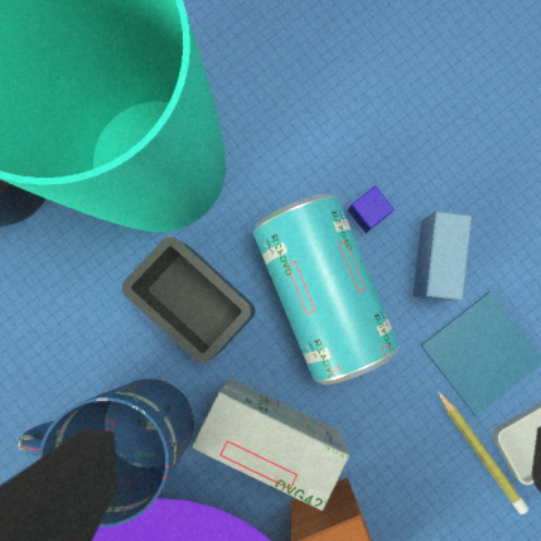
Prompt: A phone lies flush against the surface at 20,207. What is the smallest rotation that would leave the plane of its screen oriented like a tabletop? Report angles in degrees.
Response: 80

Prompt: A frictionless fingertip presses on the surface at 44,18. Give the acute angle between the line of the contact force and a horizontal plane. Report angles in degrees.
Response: 2

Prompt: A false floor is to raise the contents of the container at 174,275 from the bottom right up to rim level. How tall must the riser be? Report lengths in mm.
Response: 40

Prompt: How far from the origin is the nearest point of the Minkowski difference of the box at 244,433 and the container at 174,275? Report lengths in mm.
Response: 21

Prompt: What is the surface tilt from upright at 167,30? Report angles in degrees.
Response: 2

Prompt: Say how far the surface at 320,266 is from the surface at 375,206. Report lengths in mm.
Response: 78

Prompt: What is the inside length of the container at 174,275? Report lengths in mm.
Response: 67

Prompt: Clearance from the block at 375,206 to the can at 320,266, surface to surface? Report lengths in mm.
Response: 11

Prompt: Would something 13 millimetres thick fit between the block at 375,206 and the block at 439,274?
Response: yes

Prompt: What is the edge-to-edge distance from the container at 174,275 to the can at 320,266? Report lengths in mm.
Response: 21

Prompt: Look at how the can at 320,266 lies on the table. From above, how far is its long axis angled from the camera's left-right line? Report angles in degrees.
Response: 68

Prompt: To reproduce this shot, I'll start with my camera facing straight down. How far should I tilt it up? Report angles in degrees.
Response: 5

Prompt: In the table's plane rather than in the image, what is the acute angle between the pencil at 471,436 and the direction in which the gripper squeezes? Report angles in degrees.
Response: 54

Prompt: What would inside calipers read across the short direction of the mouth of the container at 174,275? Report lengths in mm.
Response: 40

